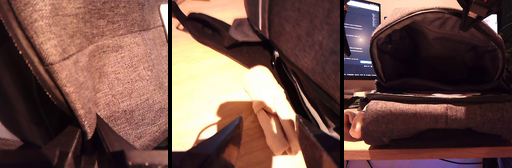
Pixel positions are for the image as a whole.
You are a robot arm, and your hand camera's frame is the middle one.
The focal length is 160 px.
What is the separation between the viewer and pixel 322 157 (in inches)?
3.25

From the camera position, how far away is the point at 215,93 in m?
0.32

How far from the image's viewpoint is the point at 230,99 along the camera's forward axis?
310 millimetres

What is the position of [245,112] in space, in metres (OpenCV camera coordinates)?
(-0.020, 0.053, 0.299)

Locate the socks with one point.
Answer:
(268,105)

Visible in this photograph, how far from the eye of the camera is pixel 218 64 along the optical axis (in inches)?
13.49

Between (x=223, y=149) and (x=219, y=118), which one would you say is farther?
(x=219, y=118)

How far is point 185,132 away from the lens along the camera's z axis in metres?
0.28

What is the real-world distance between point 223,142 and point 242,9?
386mm

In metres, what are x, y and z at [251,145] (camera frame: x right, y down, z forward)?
(-0.008, 0.106, 0.274)

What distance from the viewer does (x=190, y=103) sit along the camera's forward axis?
1.002 feet

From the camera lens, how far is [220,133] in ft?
0.33

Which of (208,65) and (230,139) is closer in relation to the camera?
(230,139)

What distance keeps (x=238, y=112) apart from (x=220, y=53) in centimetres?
14.0

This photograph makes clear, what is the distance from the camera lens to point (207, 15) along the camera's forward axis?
1.249ft

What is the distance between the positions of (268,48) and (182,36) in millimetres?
196

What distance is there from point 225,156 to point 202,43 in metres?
0.31

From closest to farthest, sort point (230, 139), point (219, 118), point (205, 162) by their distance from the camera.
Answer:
point (205, 162)
point (230, 139)
point (219, 118)
